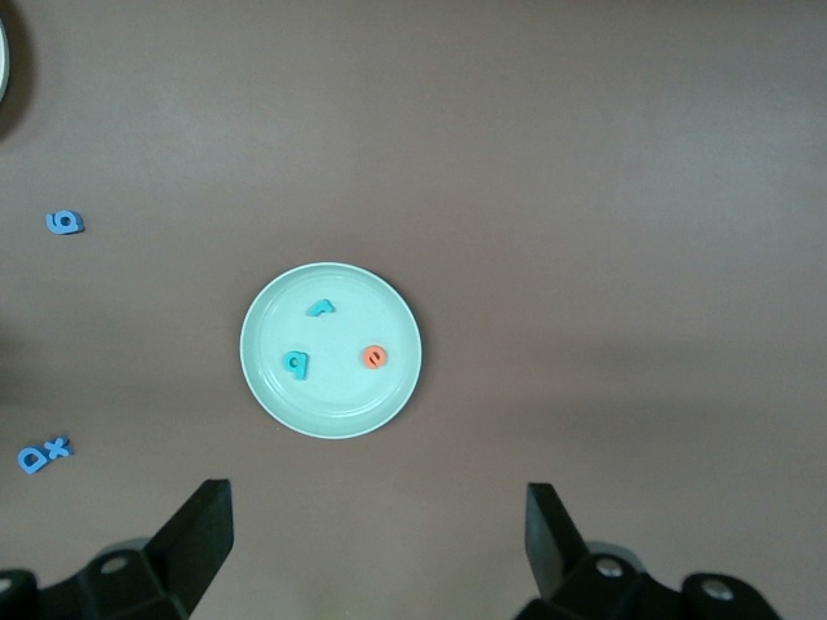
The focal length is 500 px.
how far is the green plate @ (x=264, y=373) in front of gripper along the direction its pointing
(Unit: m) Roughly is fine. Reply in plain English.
Only counting the approach direction, the green plate @ (x=264, y=373) is forward of the fingertip plane by 0.40 metres.

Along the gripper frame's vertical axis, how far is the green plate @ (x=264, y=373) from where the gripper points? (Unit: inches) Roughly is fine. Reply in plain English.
The up/down move of the end effector in its own frame that lines it up with the green plate @ (x=264, y=373) is 2 inches down.

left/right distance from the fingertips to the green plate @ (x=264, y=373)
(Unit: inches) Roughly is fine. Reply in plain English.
The left/right gap between the gripper fingers and the green plate @ (x=264, y=373) measures 6 inches to the left.

